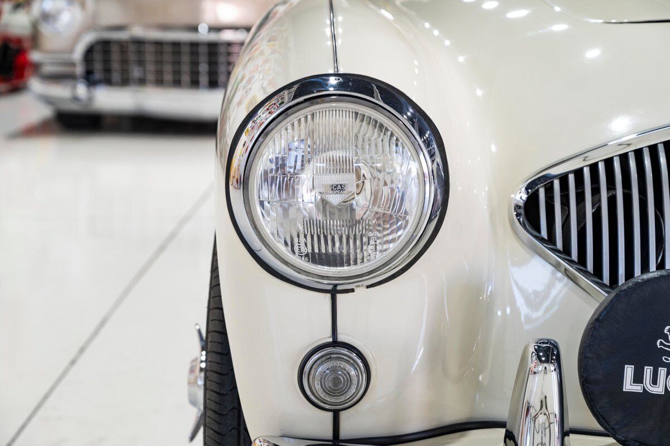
- What depth does the camera see pixel <586, 287> at?
- 43.2 inches.
- What's the distance from my viewpoint to the chrome headlight bezel at pixel <335, 92>?
- 41.7 inches.
- Compute the depth of pixel <343, 292> in camera coordinates.
- 42.4 inches.
- In this picture, how far from the camera is pixel <630, 116>?
- 43.1 inches.
- Tell me how far into the scene pixel <291, 47> sits, measured from the camera.
- 44.8 inches.
